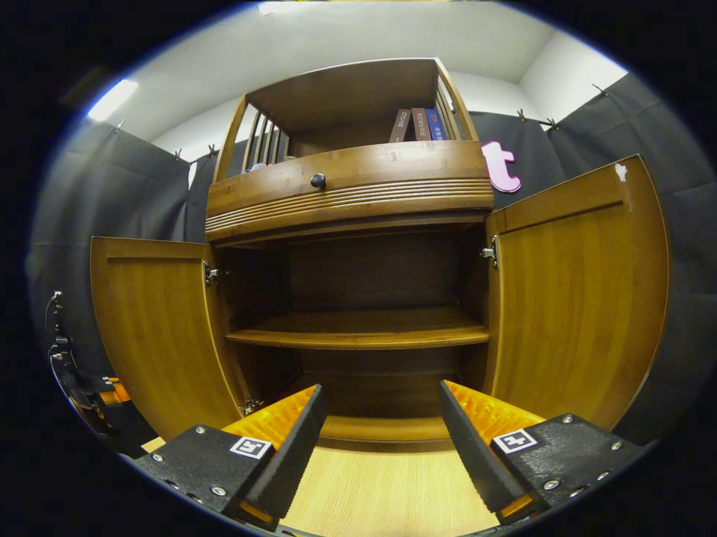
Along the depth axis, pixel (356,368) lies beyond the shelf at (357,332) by 297 millimetres.
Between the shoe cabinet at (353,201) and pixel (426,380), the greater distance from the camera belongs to pixel (426,380).
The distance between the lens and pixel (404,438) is 403 millimetres.
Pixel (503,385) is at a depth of 309 millimetres.
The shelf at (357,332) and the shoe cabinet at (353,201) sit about 285 millimetres from each other.
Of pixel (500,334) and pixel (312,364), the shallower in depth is pixel (500,334).
